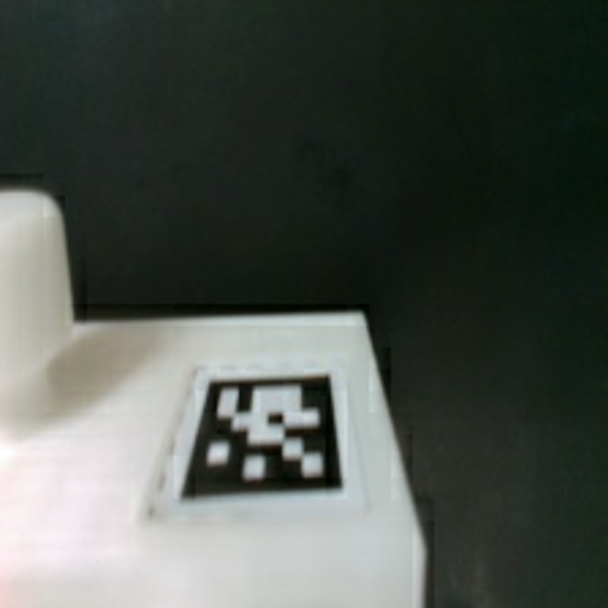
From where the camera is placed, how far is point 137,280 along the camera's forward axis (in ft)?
0.328

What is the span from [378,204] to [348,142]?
0.011 meters

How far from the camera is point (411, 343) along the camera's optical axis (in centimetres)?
10.3

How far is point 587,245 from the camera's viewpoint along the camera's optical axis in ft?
0.327

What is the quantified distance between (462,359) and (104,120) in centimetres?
8.8

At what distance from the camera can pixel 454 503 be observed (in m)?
0.109

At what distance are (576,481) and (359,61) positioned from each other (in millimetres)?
80

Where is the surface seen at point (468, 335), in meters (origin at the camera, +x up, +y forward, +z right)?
(-0.005, 0.102, 0.038)

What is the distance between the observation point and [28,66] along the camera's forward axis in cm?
9.3

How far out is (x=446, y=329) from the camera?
10.2 cm

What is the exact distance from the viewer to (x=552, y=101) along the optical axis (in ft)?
0.311

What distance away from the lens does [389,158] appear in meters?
0.096

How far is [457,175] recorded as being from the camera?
9.7 cm

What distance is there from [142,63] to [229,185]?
2.3 cm

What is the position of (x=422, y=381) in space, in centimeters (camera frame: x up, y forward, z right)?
(-1.1, 10.4, 2.8)

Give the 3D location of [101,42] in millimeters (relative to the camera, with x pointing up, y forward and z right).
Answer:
(31, 92, -44)

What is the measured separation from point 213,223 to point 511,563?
9.0 cm

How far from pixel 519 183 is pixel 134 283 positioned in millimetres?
89
